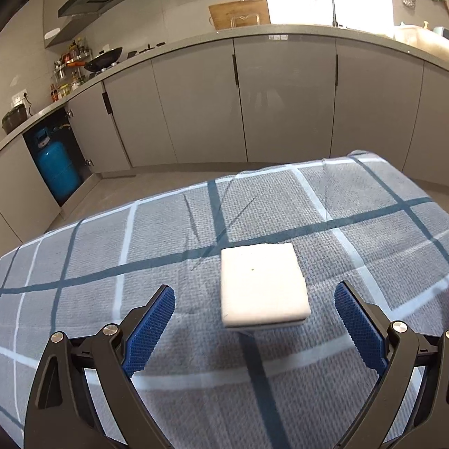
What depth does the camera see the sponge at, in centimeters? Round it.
Its depth is about 13 centimetres.

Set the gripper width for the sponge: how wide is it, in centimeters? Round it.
roughly 6 centimetres

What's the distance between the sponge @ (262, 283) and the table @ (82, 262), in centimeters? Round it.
approx 21 centimetres

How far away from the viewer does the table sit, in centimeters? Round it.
19 centimetres.

